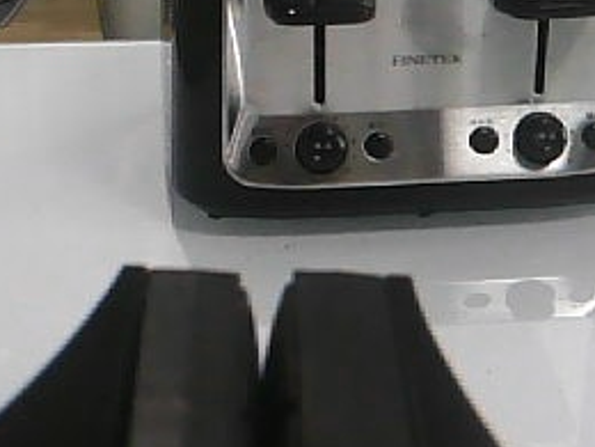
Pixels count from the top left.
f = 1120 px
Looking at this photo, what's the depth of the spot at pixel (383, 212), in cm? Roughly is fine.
59 centimetres.
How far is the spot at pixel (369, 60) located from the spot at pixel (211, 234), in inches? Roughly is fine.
5 inches.
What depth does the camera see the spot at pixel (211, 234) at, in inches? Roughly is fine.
24 inches.
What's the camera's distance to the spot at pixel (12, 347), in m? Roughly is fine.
0.50 metres.
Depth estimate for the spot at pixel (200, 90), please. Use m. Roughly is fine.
0.56 metres.
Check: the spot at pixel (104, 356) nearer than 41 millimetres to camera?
No.
